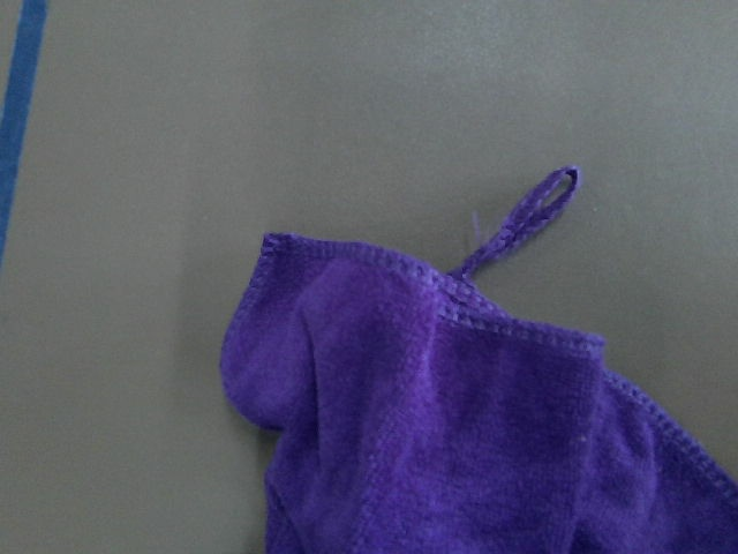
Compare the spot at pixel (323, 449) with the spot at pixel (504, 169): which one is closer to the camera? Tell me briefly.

The spot at pixel (323, 449), I think.

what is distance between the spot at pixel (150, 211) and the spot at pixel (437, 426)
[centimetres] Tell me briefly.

approx 11.8 centimetres

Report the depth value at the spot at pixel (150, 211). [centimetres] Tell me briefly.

18.0 centimetres or so.

